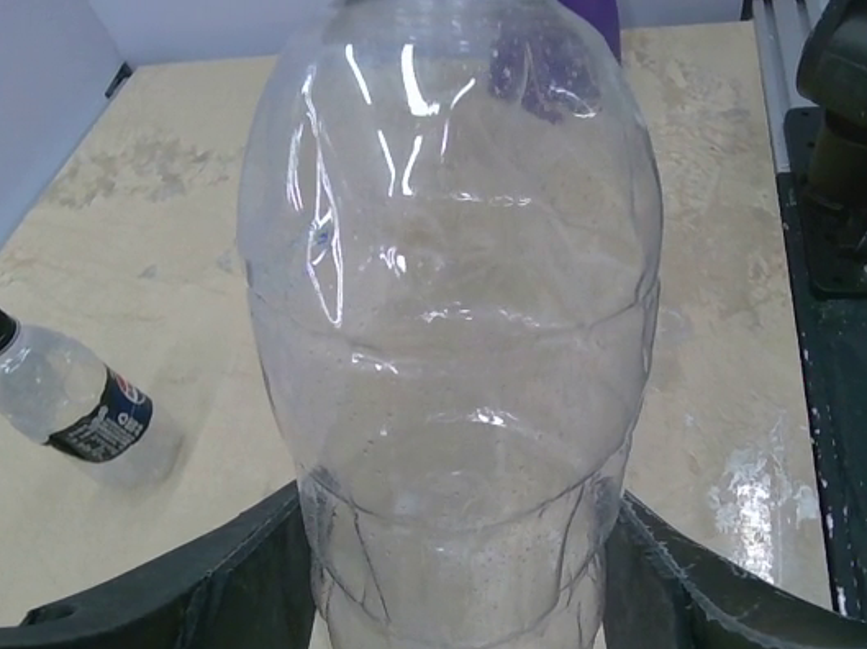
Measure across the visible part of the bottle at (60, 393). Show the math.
Real size ≈ 5.8 cm
Endpoints: (30, 439), (89, 350)
Apparent size = √((89 - 30)² + (439 - 350)²) = 107 px
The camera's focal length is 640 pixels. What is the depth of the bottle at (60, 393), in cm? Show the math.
Depth = focal length × real size / apparent size = 640 × 5.8 / 107 = 34.7 cm
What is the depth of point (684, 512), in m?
0.365
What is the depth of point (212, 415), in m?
0.455
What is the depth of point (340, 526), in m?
0.123
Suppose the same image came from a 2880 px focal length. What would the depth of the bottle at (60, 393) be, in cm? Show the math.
Depth = focal length × real size / apparent size = 2880 × 5.8 / 107 = 156.1 cm
